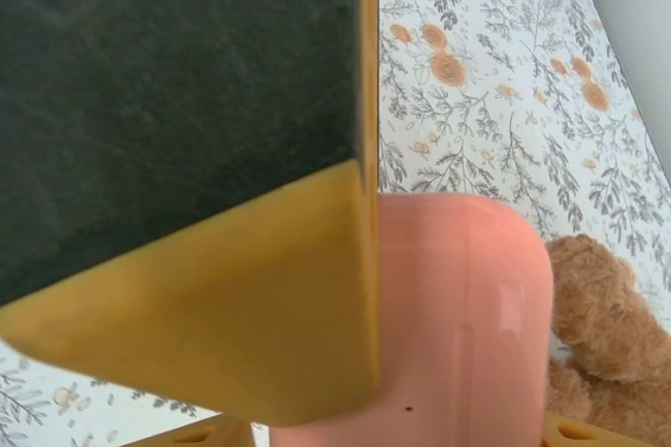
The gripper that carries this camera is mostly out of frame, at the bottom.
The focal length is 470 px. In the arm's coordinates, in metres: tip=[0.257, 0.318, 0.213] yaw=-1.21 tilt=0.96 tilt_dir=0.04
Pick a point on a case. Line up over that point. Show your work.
Case: at (462, 339)
Spot straight below the gripper: (383, 436)
Error right in the picture ≈ -0.004 m
Error up in the picture ≈ 0.010 m
Picture right, in the arm's axes = (cos(yaw), sin(yaw)) = (cos(-1.21), sin(-1.21)) = (0.353, -0.936)
Picture up, in the arm's axes = (-sin(yaw), cos(yaw)) = (0.936, 0.353)
Move = error right × picture right + error up × picture up = -0.004 × (0.353, -0.936) + 0.010 × (0.936, 0.353) = (0.008, 0.007) m
Target = tip + move = (0.257, 0.318) + (0.008, 0.007) = (0.265, 0.325) m
Distance to move = √(0.008² + 0.007²) = 0.011 m
Lined up before moving (within 0.02 m)? 0.011 < 0.02, so yes
